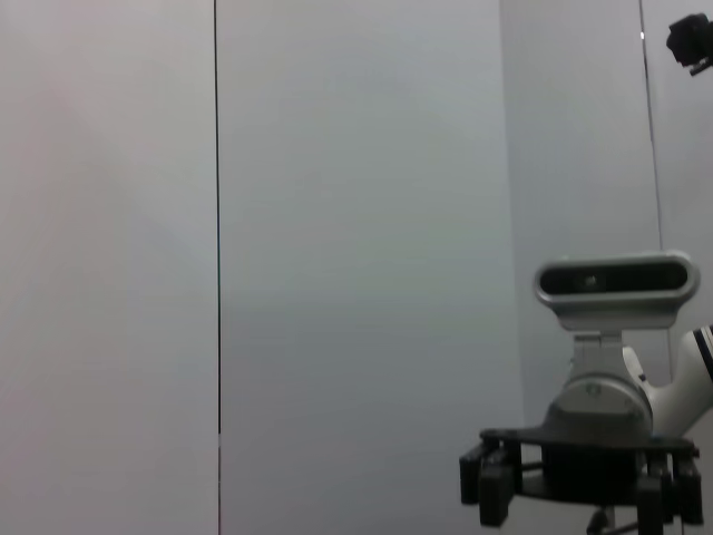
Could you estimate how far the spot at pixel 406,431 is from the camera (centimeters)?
83.9 cm

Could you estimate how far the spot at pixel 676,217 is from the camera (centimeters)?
153.3 cm

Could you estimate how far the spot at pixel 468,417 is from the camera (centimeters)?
83.5 cm

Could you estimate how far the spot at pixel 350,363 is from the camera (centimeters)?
85.6 cm

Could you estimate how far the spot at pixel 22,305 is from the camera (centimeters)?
57.7 cm

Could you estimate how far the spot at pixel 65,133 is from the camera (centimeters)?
62.1 cm

